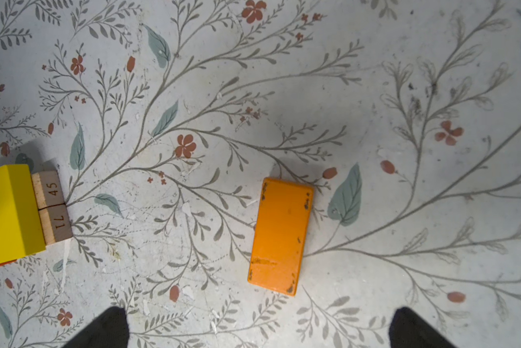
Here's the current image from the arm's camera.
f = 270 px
would the orange brick near <280, 235> be more than 5 centimeters across
Answer in JSON.
Answer:
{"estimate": false}
What's the camera's distance to the orange brick near <280, 235> (cm)? Answer in JSON.
Answer:
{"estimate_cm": 15.0}
Guess the length of the orange brick near <280, 235>. I need it in cm. Answer in JSON.
Answer:
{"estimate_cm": 5.8}
